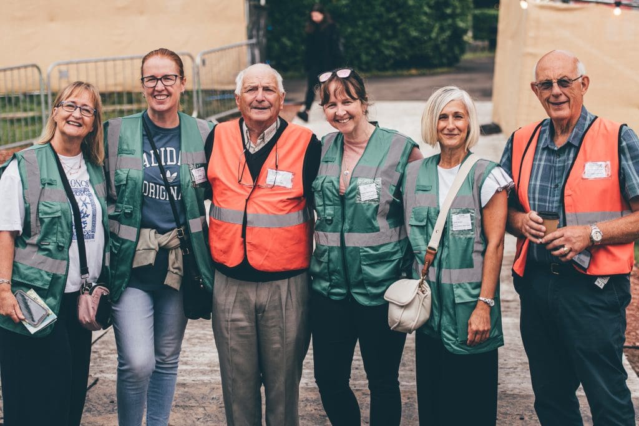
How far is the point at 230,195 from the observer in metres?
3.19

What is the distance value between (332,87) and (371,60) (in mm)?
15233

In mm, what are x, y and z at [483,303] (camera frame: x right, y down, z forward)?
(745, 411, 2963)

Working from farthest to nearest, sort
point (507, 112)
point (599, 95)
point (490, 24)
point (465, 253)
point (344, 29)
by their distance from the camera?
point (490, 24), point (344, 29), point (507, 112), point (599, 95), point (465, 253)

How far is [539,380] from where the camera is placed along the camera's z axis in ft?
10.3

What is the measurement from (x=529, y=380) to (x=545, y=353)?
4.38 ft

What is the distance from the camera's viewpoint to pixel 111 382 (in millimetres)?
4348

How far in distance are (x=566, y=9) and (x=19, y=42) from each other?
10908 millimetres

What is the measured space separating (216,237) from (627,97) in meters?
5.50

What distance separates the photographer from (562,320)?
2.97 meters

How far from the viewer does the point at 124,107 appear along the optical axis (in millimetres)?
9875

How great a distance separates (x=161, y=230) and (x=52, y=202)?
543 millimetres

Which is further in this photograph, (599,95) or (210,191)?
(599,95)

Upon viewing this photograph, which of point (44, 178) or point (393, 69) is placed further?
point (393, 69)

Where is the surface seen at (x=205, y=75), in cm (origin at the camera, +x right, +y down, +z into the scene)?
(-182, -219, 1045)

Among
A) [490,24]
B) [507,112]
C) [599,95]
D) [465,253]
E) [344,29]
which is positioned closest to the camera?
[465,253]

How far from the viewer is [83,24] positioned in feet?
43.8

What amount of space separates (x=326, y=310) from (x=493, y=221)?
91cm

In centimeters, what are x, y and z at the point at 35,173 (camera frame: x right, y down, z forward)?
(-129, -18, 296)

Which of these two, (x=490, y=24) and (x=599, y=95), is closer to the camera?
(x=599, y=95)

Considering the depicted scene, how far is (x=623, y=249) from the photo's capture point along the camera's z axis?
292 cm

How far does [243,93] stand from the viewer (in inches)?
126

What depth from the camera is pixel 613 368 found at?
2.92 meters
